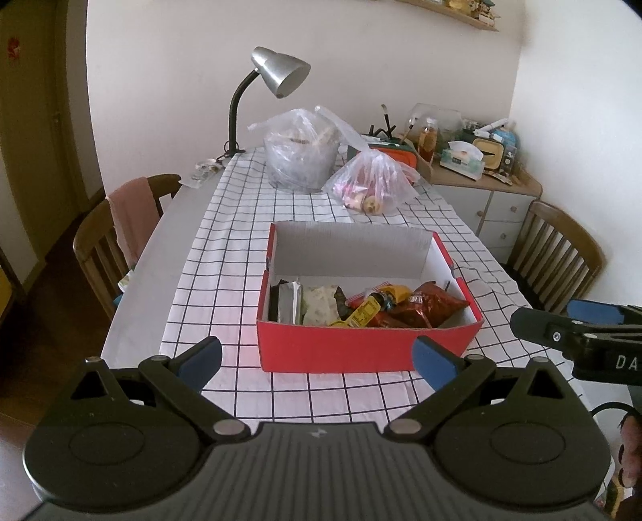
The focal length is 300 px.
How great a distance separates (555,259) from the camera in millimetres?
939

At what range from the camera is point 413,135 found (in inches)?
41.07

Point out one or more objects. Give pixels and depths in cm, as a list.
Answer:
- brown-red crisp bag (429, 309): 37.0 cm
- yellow packet (361, 315): 39.7 cm
- red cardboard box (341, 349): 34.1 cm
- silver desk lamp (281, 76): 68.6 cm
- silver-green packet (291, 303): 39.3 cm

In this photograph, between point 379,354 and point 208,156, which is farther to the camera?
point 208,156

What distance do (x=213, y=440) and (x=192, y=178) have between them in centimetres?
92.8

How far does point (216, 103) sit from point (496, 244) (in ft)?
4.16

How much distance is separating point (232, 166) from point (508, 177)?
109.9cm

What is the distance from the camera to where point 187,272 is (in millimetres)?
519

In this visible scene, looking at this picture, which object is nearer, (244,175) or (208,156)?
(244,175)

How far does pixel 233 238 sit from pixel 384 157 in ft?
1.31

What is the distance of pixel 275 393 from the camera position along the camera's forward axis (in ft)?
1.17

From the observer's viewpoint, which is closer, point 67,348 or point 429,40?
point 429,40

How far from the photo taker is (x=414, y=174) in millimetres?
751

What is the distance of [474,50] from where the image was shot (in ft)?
2.96

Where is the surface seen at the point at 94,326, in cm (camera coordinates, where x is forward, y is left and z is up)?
(127.5, 121.3, -32.1)

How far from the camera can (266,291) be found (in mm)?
361

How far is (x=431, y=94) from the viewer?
1028 millimetres

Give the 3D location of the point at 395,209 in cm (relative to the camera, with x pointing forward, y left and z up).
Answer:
(76.3, -20.5, 15.0)
